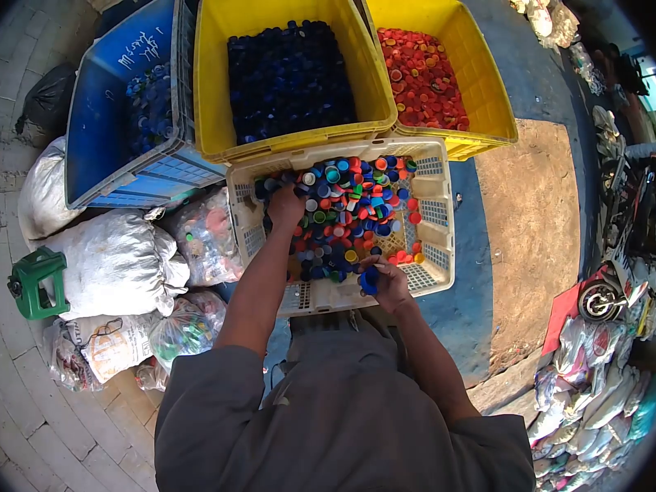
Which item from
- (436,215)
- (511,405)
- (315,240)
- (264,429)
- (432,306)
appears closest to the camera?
(264,429)

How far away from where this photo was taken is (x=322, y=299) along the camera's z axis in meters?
0.579

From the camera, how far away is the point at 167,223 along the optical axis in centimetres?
99.7

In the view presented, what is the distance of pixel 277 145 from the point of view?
469mm

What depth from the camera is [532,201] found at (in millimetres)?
1392

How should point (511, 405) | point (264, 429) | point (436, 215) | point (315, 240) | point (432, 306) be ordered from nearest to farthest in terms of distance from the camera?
1. point (264, 429)
2. point (436, 215)
3. point (315, 240)
4. point (432, 306)
5. point (511, 405)

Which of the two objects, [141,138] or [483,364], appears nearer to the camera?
[141,138]

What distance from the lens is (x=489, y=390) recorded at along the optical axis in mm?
1550

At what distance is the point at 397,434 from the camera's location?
203mm

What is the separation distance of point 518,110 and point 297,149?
2.052 meters

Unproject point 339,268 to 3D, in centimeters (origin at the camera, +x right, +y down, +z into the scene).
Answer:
(2.9, 5.8, 66.4)

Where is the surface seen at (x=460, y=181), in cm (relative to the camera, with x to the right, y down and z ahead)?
(80.3, -38.5, 133.4)

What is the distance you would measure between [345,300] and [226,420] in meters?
0.427

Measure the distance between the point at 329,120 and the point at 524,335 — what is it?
2064 mm

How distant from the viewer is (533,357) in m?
1.471

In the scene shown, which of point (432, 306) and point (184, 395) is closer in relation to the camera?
point (184, 395)

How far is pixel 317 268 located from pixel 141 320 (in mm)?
1057

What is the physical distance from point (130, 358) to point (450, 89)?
1945 millimetres

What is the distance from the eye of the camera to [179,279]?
0.970 meters

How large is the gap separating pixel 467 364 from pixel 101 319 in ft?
7.243

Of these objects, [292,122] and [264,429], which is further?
[292,122]

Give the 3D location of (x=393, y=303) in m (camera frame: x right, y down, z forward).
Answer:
(0.134, 0.117, 0.496)

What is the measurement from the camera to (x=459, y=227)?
54.55 inches
